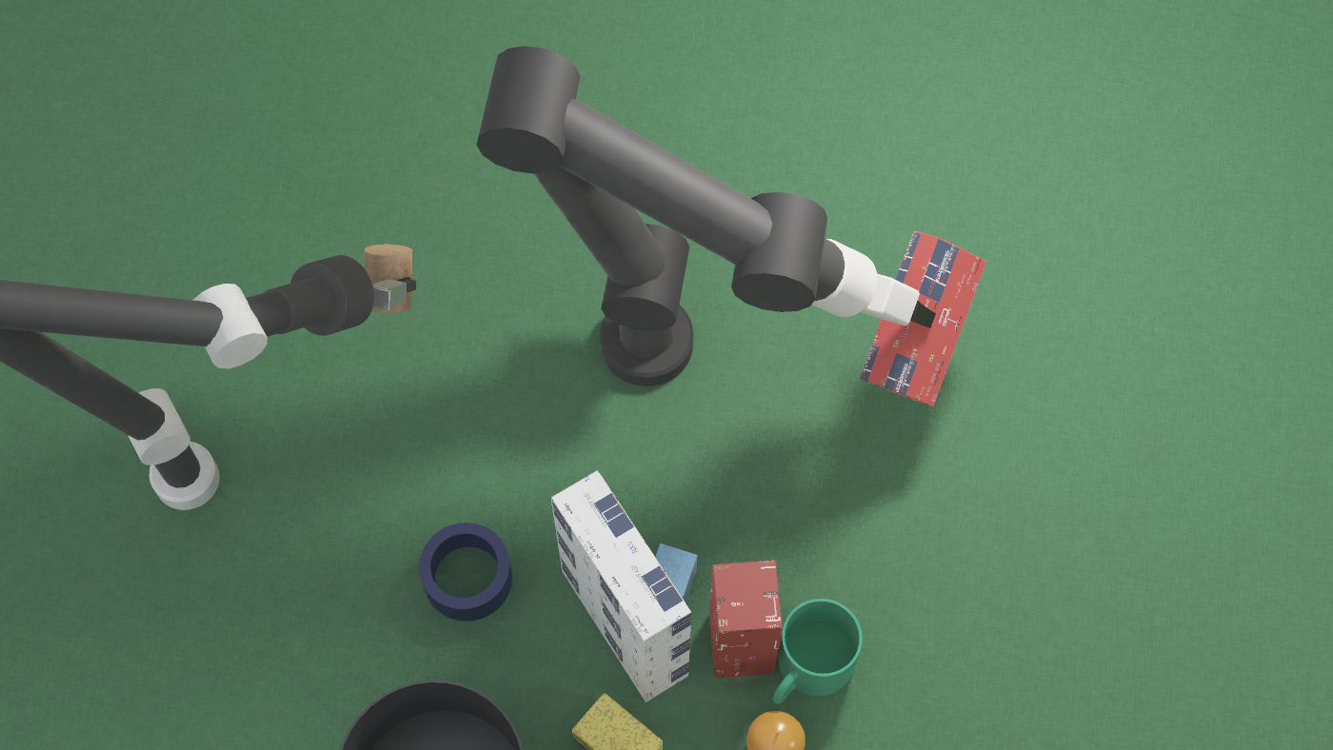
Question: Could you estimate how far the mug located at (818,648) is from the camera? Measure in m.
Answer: 2.26

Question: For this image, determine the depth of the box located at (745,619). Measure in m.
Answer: 2.09

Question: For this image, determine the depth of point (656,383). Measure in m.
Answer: 2.39

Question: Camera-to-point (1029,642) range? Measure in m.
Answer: 2.27

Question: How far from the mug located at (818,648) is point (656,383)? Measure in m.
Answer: 0.37

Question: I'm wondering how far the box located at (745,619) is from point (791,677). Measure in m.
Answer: 0.13

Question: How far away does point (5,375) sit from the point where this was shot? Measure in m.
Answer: 2.40

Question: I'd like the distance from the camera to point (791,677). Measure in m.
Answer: 2.18

